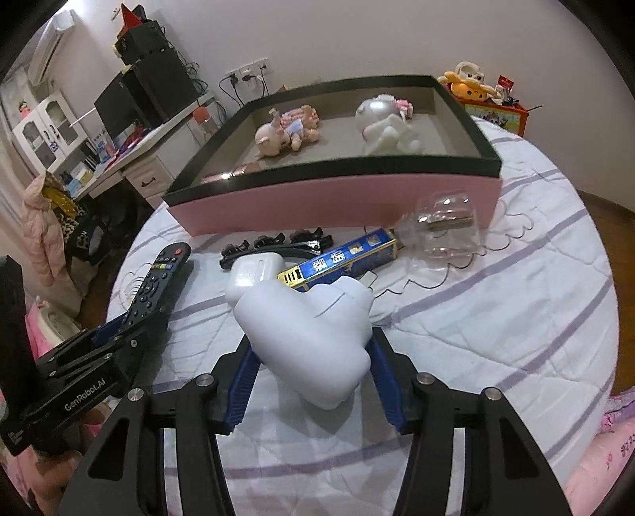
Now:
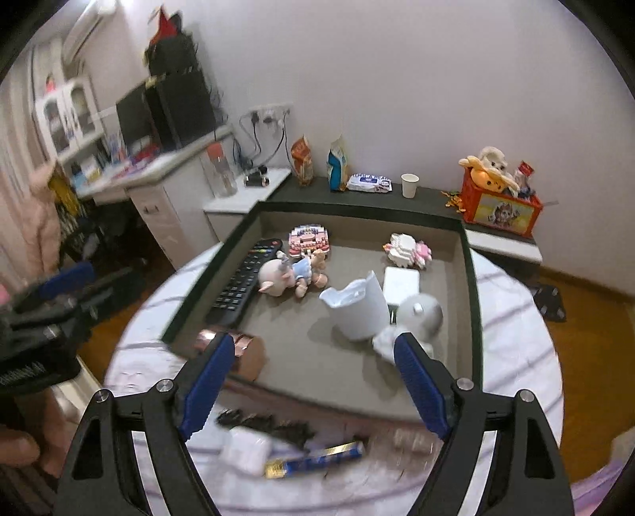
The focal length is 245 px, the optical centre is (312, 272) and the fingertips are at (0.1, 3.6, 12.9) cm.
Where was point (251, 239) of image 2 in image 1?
[246, 134]
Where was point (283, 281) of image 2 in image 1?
[278, 135]
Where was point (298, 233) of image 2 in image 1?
[288, 114]
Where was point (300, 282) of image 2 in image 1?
[294, 136]
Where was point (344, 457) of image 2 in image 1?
[370, 258]
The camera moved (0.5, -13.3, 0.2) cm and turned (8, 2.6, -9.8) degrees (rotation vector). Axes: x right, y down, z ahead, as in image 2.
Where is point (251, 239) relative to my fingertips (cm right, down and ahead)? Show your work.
Same point in image 1: (246, 134)
Lens distortion: too large to triangulate
Estimated depth ≈ 33.2 cm
Right of the camera ≈ -8.6 cm
Down from the camera ≈ -4.6 cm
From the fingertips = (right, down, depth) − fingertips = (-8.6, -4.6, 33.2) − (0.1, 3.6, 12.9) = (-8.7, -8.2, 20.3) cm
Between the fingers? no
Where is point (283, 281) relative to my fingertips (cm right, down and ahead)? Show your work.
Same point in image 1: (278, 135)
Lens distortion: too large to triangulate
Estimated depth ≈ 25.9 cm
Right of the camera = (x − centre x) × depth / focal length = (283 − 312) × 25.9 / 245 = -3.1 cm
Down from the camera = (y − centre y) × depth / focal length = (281 − 272) × 25.9 / 245 = 1.0 cm
From the fingertips = (right, down, depth) − fingertips = (-3.1, 1.0, 25.9) − (0.1, 3.6, 12.9) = (-3.2, -2.6, 13.0) cm
Between the fingers? no
